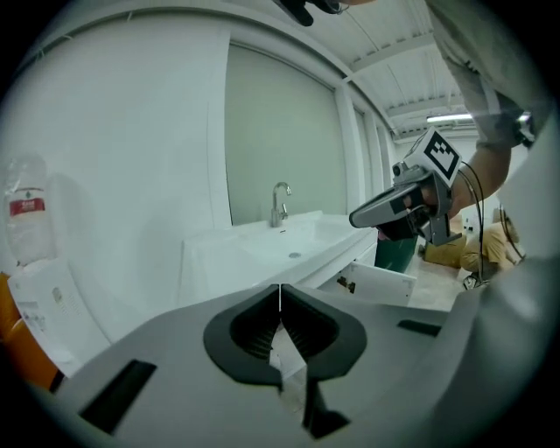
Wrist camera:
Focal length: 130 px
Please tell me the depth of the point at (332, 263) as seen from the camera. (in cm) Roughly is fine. 42cm
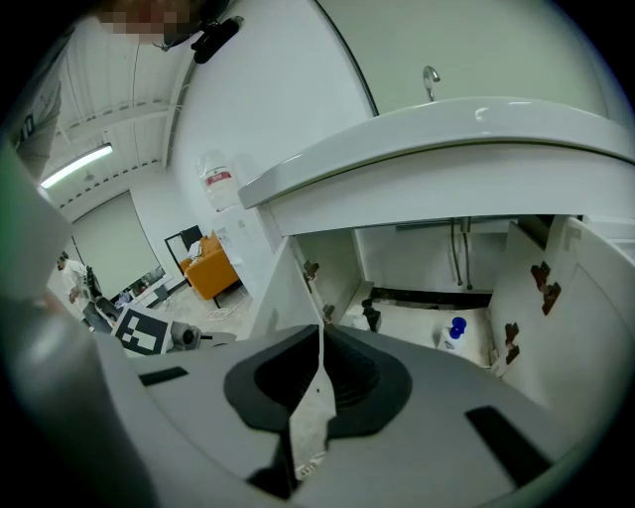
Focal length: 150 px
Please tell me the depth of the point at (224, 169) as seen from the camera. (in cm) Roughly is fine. 92cm
